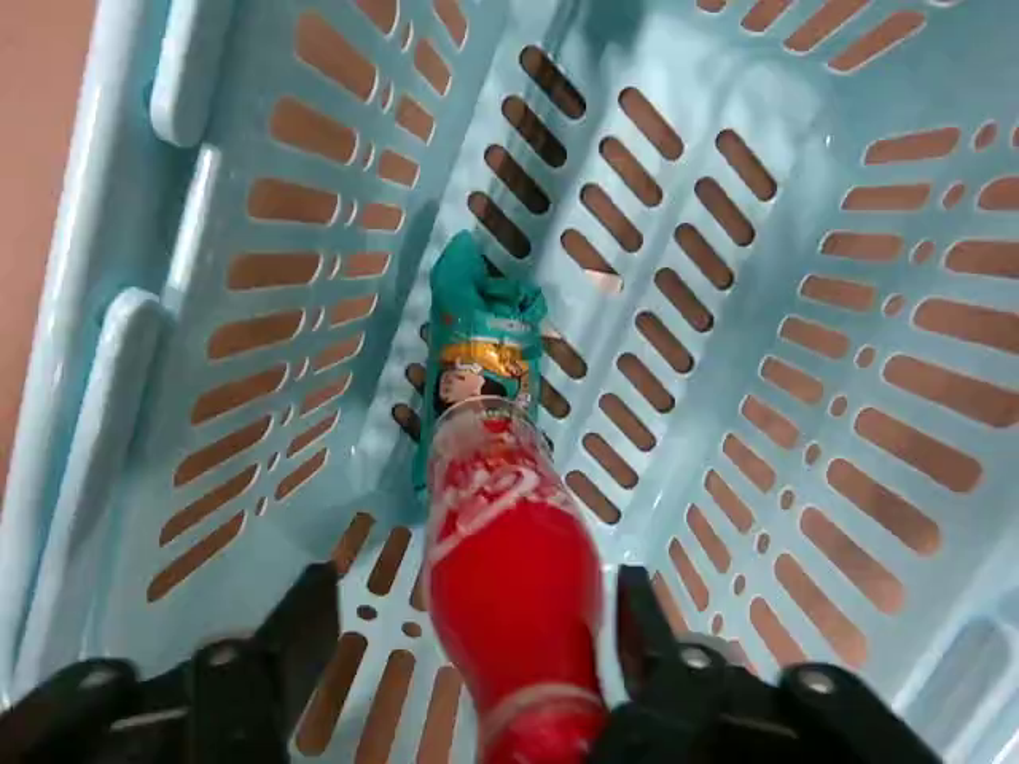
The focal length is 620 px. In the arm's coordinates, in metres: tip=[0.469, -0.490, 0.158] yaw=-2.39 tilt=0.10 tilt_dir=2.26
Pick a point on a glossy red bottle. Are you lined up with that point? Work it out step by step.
Glossy red bottle: pixel (510, 605)
Going straight down, the gripper lands at: (479, 591)
Error right in the picture ≈ 0.009 m
Error up in the picture ≈ 0.012 m, ignoring height (the point only appears below the landing spot because of the viewpoint)
Picture right, in the arm's axes = (cos(yaw), sin(yaw)) = (cos(-2.39), sin(-2.39)) = (-0.731, -0.683)
Picture up, in the arm's axes = (-sin(yaw), cos(yaw)) = (0.683, -0.731)
Move = error right · picture right + error up · picture up = 0.009 · (-0.731, -0.683) + 0.012 · (0.683, -0.731) = (0.002, -0.015) m
Target = tip + move = (0.469, -0.490) + (0.002, -0.015) = (0.471, -0.505) m
Distance to move = √(0.002² + (-0.015)²) = 0.015 m
Lined up (within 0.02 m)? 0.015 < 0.02, so yes
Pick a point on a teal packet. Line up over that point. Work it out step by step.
Teal packet: pixel (480, 320)
Going straight down, the gripper lands at: (479, 591)
Error right in the picture ≈ -0.007 m
Error up in the picture ≈ 0.057 m
Picture right, in the arm's axes = (cos(yaw), sin(yaw)) = (cos(-2.39), sin(-2.39)) = (-0.731, -0.683)
Picture up, in the arm's axes = (-sin(yaw), cos(yaw)) = (0.683, -0.731)
Move = error right · picture right + error up · picture up = -0.007 · (-0.731, -0.683) + 0.057 · (0.683, -0.731) = (0.044, -0.037) m
Target = tip + move = (0.469, -0.490) + (0.044, -0.037) = (0.513, -0.527) m
Distance to move = √(0.044² + (-0.037)²) = 0.057 m
Lined up before moving (within 0.02 m)? 0.057 ≥ 0.02, so no
